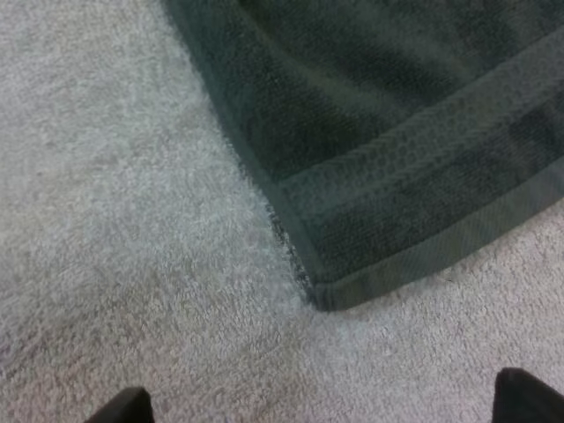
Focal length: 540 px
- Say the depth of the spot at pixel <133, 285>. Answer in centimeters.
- 24.2 centimeters
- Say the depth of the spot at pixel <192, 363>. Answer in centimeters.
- 24.4 centimeters
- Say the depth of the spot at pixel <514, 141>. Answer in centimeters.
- 27.4 centimeters
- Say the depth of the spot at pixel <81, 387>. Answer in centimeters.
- 23.7 centimeters
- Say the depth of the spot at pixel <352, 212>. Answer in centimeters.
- 25.9 centimeters
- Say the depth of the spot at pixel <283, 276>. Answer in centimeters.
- 25.8 centimeters
